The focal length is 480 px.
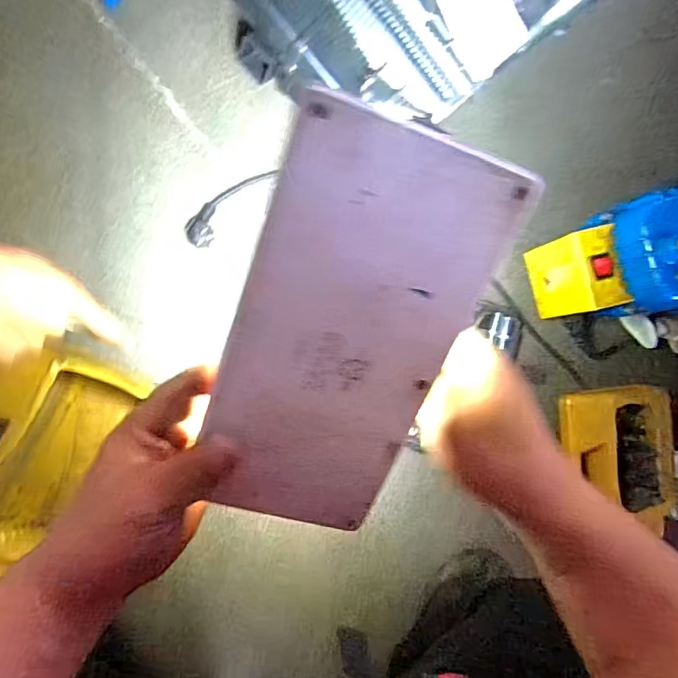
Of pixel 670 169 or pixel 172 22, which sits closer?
pixel 172 22

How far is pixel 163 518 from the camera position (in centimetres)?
23.2

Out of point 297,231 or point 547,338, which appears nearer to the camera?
point 297,231

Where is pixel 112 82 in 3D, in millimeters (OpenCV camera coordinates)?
(-316, -358, 667)

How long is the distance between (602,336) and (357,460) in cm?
69.8

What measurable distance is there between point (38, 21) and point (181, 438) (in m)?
0.71

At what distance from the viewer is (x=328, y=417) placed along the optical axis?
0.24 metres

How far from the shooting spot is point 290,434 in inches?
9.59

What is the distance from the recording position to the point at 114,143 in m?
0.66

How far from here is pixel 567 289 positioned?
66.5 centimetres

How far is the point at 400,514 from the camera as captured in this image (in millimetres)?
700

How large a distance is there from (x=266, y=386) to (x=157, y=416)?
0.234 feet

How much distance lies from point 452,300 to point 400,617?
618mm

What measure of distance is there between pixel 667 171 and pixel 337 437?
95.2 centimetres

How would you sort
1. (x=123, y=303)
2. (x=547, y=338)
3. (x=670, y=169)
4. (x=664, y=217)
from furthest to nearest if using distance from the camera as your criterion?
1. (x=670, y=169)
2. (x=547, y=338)
3. (x=123, y=303)
4. (x=664, y=217)

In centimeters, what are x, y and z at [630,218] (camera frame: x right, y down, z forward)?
(37.3, -15.4, 61.0)

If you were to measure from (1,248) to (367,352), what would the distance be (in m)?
0.31

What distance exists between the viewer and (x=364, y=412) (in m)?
0.24

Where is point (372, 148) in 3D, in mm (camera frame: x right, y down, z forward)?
(13, -72, 180)

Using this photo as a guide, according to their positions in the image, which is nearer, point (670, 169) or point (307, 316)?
point (307, 316)

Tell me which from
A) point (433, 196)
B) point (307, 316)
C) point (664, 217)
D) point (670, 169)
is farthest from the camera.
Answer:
point (670, 169)

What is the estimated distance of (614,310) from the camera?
66.1 cm

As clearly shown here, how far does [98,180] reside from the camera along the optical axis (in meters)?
0.66
